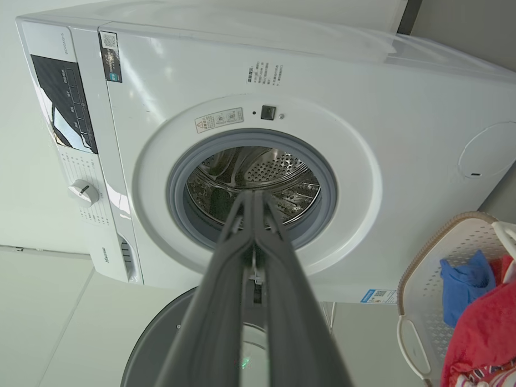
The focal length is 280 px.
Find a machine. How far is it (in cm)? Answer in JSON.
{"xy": [396, 115], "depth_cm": 41.8}
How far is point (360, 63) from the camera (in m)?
0.373
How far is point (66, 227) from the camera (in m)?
1.434
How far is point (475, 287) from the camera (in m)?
0.431
